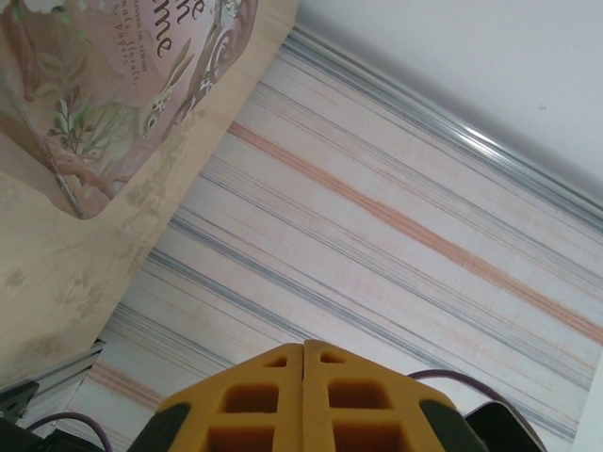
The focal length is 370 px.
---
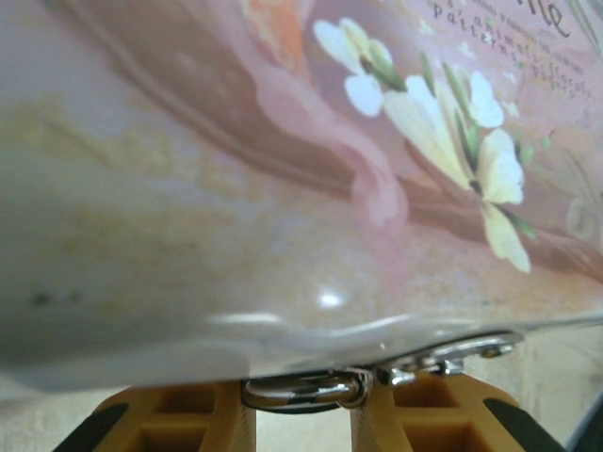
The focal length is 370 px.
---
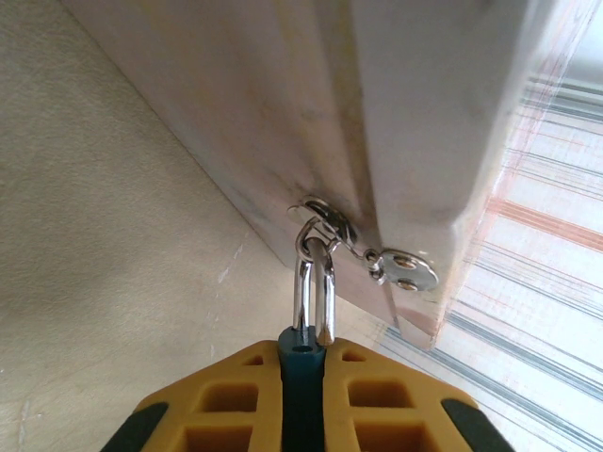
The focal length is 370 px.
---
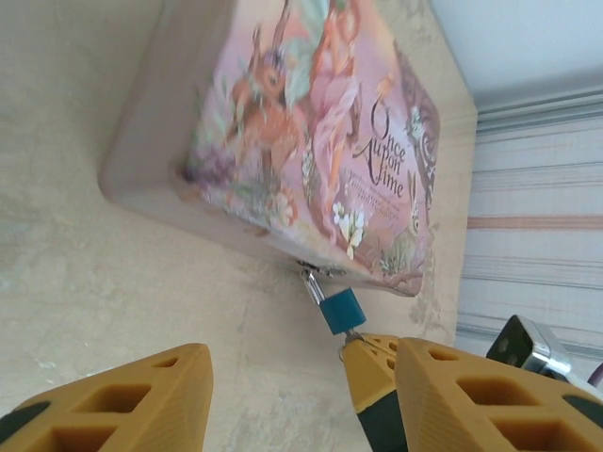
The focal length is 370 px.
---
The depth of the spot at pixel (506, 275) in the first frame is 80cm.
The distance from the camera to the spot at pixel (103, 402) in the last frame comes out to 7cm.
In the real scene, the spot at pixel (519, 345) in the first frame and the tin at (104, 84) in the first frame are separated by 90cm, point to point.
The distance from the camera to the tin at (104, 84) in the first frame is 14cm.
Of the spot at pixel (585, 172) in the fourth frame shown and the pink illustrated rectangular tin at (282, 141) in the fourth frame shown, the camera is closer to the pink illustrated rectangular tin at (282, 141) in the fourth frame shown.
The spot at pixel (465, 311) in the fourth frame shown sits 73cm from the camera.
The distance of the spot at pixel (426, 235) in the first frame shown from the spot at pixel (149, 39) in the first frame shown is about 72cm.
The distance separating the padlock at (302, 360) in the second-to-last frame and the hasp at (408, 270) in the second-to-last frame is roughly 3cm.
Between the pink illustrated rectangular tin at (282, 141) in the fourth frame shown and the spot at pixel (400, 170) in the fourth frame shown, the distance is 13cm.
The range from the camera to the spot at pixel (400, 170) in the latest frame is 28cm.
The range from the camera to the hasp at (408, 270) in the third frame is 8cm.
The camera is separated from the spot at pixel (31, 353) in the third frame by 10cm.
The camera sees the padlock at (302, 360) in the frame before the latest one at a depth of 8cm.
